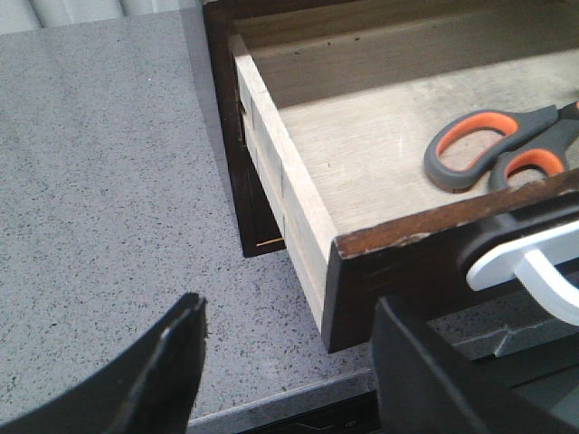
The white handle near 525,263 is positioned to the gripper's right.
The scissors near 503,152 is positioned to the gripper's right.
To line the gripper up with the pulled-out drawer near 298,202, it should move 0.5 centimeters right and 0.8 centimeters up.
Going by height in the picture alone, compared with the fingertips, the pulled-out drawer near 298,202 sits higher.
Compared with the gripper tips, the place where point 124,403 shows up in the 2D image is lower.
